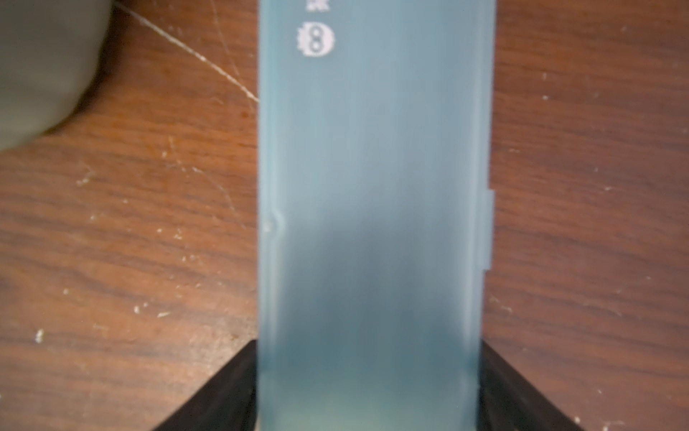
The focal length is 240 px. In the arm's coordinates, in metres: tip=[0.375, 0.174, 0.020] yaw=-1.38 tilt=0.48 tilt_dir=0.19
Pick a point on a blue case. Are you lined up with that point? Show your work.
Blue case: at (376, 77)
Going straight down, the gripper lands at: (353, 350)
Error right in the picture ~ 0.007 m
Error up in the picture ~ 0.093 m
Picture right, in the arm's axes = (cos(yaw), sin(yaw)) = (cos(-1.38), sin(-1.38)) = (0.190, -0.982)
Picture up, in the arm's axes = (-sin(yaw), cos(yaw)) = (0.982, 0.190)
Move = error right * picture right + error up * picture up = 0.007 * (0.190, -0.982) + 0.093 * (0.982, 0.190) = (0.093, 0.011) m
New position = tip + move = (0.375, 0.174) + (0.093, 0.011) = (0.468, 0.185) m
Distance to move = sqrt(0.093**2 + 0.011**2) = 0.094 m
Lined up (within 0.02 m)? 0.094 >= 0.02, so no
